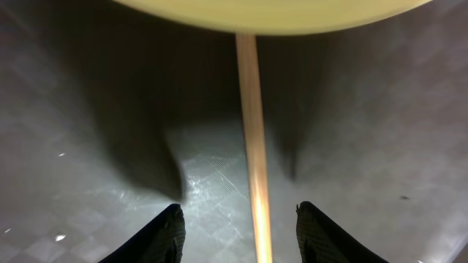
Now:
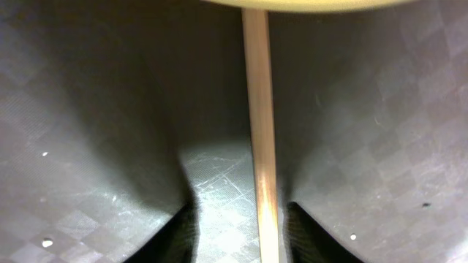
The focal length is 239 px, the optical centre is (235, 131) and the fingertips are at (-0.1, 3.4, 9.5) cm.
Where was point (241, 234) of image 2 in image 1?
[237, 228]
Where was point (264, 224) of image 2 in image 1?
[258, 218]
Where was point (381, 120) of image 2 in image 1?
[358, 122]
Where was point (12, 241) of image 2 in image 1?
[27, 236]
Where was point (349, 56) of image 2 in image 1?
[326, 68]
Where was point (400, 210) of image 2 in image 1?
[382, 203]
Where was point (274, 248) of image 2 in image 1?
[267, 240]
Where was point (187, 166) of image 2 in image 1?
[187, 165]
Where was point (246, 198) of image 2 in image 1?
[240, 193]
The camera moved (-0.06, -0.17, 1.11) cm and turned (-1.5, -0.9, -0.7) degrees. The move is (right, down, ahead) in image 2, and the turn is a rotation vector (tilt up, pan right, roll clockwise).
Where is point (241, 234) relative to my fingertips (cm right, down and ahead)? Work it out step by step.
Same point in image 1: (237, 228)
Lens distortion: small
Without the rotation = (237, 228) rotated by (1.5, 0.9, 0.7) degrees = (240, 221)
Disparity in y = 221 − 234 = -13 px
Pixels from centre = 221 − 131 = 90 px
Depth = (focal length × move down − pixels from centre × move ahead) / disparity = (239 × (-0.17) − 90 × 1.11) / (-13) = (-40.63 − 99.9) / (-13) = -140.53 / (-13) = 10.8 cm
Right of the camera = (x − centre x) × depth / focal length = (241 − 235) × 10.8 / 239 = 0.3 cm
Down from the camera = (y − centre y) × depth / focal length = (234 − 131) × 10.8 / 239 = 4.7 cm
From the fingertips = (right, down, depth) − fingertips = (0.3, 4.7, 10.8) − (-0.1, 3.4, 9.5) = (0.4, 1.3, 1.3) cm
Between the fingers? maybe
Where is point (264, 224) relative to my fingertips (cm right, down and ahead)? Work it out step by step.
Same point in image 1: (258, 218)
Lens distortion: small
Without the rotation = (258, 218) rotated by (1.5, 0.9, 0.7) degrees = (261, 211)
Disparity in y = 211 − 224 = -13 px
Pixels from centre = 211 − 131 = 80 px
Depth = (focal length × move down − pixels from centre × move ahead) / disparity = (239 × (-0.17) − 80 × 1.11) / (-13) = (-40.63 − 88.8) / (-13) = -129.43 / (-13) = 10.0 cm
Right of the camera = (x − centre x) × depth / focal length = (264 − 235) × 10.0 / 239 = 1.2 cm
Down from the camera = (y − centre y) × depth / focal length = (224 − 131) × 10.0 / 239 = 3.9 cm
From the fingertips = (right, down, depth) − fingertips = (1.2, 3.9, 10.0) − (-0.1, 3.4, 9.5) = (1.3, 0.5, 0.5) cm
Between the fingers? yes
